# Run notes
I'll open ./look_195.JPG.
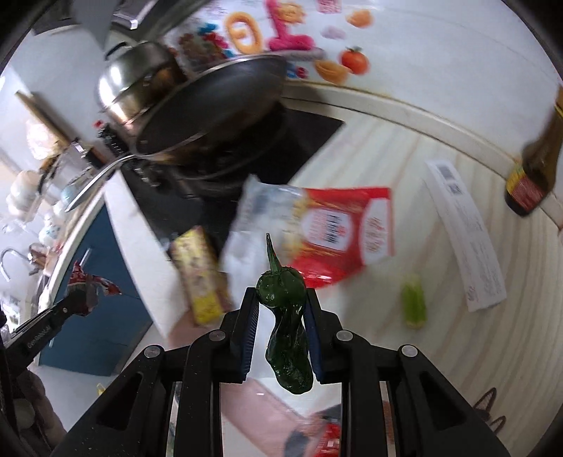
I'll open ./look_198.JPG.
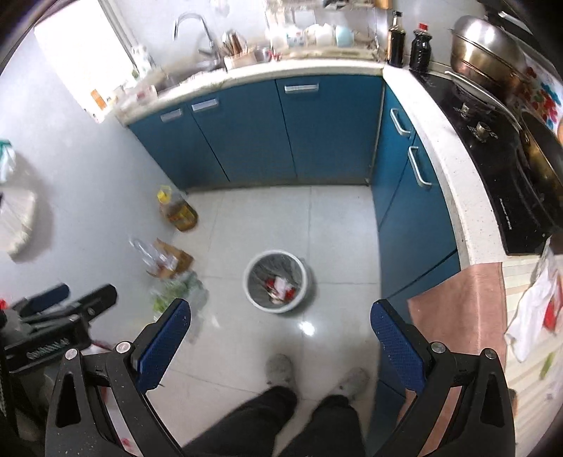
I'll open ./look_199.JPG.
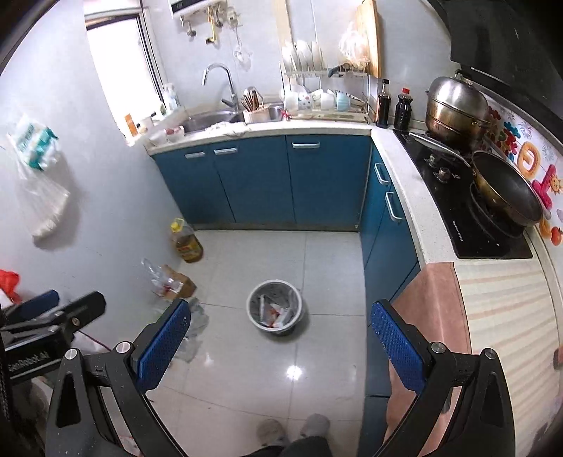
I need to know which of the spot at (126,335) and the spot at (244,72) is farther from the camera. The spot at (244,72) is deeper.
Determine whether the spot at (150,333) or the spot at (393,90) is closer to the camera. The spot at (150,333), it seems.
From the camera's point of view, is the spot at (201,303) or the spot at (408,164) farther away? The spot at (201,303) is farther.
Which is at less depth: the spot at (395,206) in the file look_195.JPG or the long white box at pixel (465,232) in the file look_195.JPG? Looks like the long white box at pixel (465,232) in the file look_195.JPG.
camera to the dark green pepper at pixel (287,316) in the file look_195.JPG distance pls 11.4 centimetres from the camera.
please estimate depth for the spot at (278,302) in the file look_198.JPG Around 93.8 centimetres.
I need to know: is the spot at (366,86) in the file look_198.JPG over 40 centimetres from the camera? Yes
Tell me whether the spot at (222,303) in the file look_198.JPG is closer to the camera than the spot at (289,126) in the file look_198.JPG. No
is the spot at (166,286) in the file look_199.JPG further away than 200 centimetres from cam No
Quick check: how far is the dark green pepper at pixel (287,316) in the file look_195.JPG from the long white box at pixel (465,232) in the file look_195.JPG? About 22.5 centimetres.
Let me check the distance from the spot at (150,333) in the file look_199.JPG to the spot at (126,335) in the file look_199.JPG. Estimated: 120.4 centimetres.
